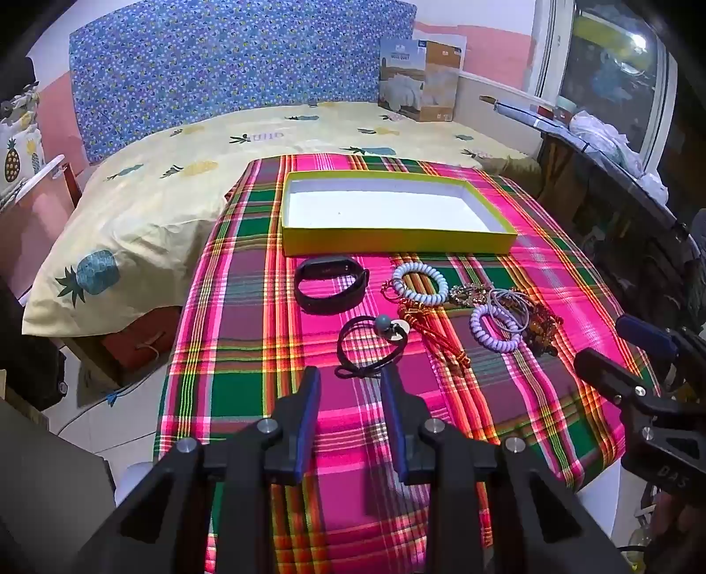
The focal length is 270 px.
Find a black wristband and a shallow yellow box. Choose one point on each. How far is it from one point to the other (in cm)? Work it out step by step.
Black wristband: at (320, 268), depth ≈ 24.5 cm
Shallow yellow box: at (336, 210), depth ≈ 33.0 cm
Difference in the image plane ≈ 8.6 cm
Depth difference = 33.0 - 24.5 = 8.5 cm
Straight-line distance = √(difference in the image plane² + depth difference²) = √(8.6² + 8.5²) = 12.1 cm
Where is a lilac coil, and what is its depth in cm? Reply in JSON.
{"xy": [489, 341], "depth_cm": 20.9}
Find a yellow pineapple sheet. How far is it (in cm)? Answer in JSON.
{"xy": [123, 258], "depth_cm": 39.4}
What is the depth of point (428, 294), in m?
0.249
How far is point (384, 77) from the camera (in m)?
1.224
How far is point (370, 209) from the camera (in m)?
0.340
